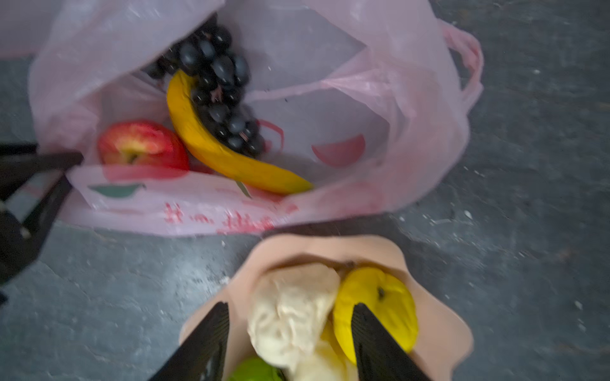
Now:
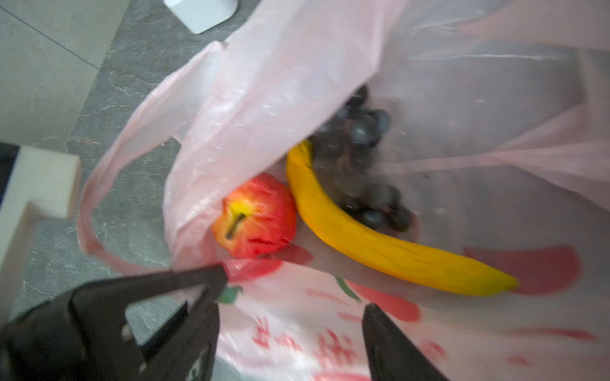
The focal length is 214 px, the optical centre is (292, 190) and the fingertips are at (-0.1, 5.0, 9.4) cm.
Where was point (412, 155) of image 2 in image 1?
[276, 85]
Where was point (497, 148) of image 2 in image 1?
[326, 77]
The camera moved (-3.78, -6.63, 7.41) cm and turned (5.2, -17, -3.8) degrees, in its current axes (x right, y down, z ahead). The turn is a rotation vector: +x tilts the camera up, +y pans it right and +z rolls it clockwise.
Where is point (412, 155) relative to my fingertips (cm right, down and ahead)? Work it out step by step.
Match in image 1: (276, 85)
Lens distortion: small
Without the rotation = (276, 85) rotated by (-5.2, 17, 3.8) degrees = (346, 107)
Disparity in x = 346 - 412 = -66 px
Pixels from centre = 346 - 292 = 54 px
Depth = (focal length * move right - pixels from centre * move ahead) / disparity = (214 * (-3.78) - 54 * 7.41) / (-66) = (-808.92 - 400.14) / (-66) = -1209.06 / (-66) = 18.3 cm
Right of the camera ~ 10.3 cm
Down from the camera ~ -2.8 cm
From the fingertips = (right, down, depth) - fingertips = (10.3, -2.8, 18.3) - (-0.1, 5.0, 9.4) = (10.4, -7.8, 8.9) cm
Between the fingers? no
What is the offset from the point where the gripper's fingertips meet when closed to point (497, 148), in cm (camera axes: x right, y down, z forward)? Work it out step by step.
Match in image 1: (326, 77)
Lens distortion: small
Without the rotation = (326, 77) rotated by (-5.2, 17, 3.8) degrees = (401, 96)
Disparity in x = 401 - 497 = -96 px
Pixels from centre = 401 - 292 = 109 px
Depth = (focal length * move right - pixels from centre * move ahead) / disparity = (214 * (-3.78) - 109 * 7.41) / (-96) = (-808.92 - 807.69) / (-96) = -1616.61 / (-96) = 16.8 cm
Right of the camera ~ 16.2 cm
Down from the camera ~ -3.1 cm
From the fingertips = (right, down, depth) - fingertips = (16.2, -3.1, 16.8) - (-0.1, 5.0, 9.4) = (16.3, -8.1, 7.4) cm
Between the fingers? no
